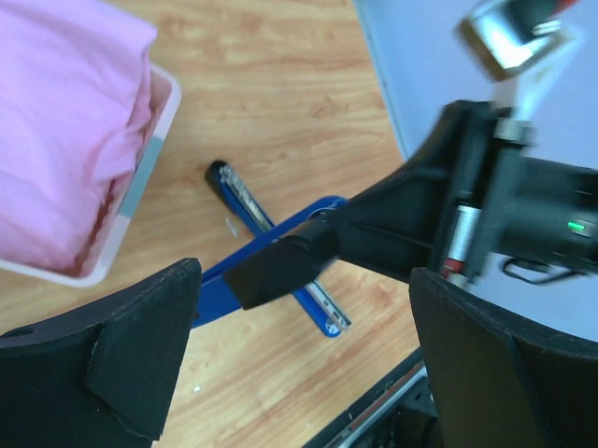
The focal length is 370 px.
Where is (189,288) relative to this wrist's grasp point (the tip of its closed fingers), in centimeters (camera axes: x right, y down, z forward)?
(-4.2, 0.5, -1.3)

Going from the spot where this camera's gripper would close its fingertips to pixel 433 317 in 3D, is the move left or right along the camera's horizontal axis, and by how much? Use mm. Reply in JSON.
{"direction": "right", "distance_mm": 43}

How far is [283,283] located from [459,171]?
10.5cm

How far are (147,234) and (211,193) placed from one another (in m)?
0.091

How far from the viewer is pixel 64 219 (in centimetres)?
31.3

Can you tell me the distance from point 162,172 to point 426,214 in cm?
31.6

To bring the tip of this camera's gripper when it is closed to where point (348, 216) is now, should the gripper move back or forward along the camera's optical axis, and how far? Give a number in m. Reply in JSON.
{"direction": "forward", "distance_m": 0.065}

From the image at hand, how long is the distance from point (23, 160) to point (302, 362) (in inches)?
14.87

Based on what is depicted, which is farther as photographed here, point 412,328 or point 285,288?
point 412,328

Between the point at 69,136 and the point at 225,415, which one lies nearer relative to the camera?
the point at 69,136

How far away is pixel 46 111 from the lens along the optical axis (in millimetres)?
306

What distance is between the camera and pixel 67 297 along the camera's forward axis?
1.119 ft

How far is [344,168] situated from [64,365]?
544mm

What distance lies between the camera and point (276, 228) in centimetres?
24.1

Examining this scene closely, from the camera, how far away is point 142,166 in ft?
1.045

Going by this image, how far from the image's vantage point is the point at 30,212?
295mm

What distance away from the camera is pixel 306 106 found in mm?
558

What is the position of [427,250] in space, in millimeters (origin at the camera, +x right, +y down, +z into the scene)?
(69, 13, 204)

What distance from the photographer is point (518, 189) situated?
18.2 centimetres

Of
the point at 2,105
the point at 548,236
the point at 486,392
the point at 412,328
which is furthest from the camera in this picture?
the point at 412,328

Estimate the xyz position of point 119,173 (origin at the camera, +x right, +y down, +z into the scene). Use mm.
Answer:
(-161, -47, 315)

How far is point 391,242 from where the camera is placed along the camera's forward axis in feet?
0.690

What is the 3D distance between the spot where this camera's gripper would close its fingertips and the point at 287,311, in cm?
34.7

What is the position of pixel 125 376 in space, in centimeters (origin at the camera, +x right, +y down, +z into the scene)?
(-4.5, 3.7, 9.0)

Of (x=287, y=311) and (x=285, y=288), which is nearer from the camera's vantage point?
(x=285, y=288)

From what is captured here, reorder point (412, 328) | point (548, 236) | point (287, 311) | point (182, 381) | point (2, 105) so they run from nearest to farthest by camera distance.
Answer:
point (548, 236)
point (2, 105)
point (182, 381)
point (287, 311)
point (412, 328)

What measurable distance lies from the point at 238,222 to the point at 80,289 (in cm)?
18.6
